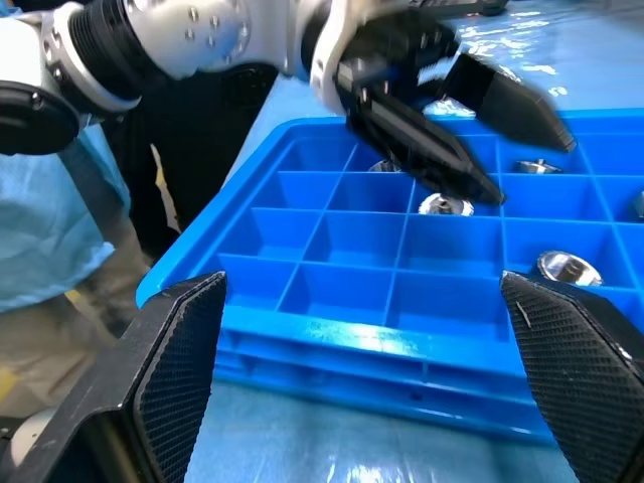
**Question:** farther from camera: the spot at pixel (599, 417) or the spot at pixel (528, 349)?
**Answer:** The spot at pixel (528, 349)

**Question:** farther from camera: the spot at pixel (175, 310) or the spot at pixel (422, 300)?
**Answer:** The spot at pixel (422, 300)

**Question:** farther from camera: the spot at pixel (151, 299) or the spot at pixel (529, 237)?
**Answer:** The spot at pixel (529, 237)

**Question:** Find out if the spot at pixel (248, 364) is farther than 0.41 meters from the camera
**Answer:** Nope

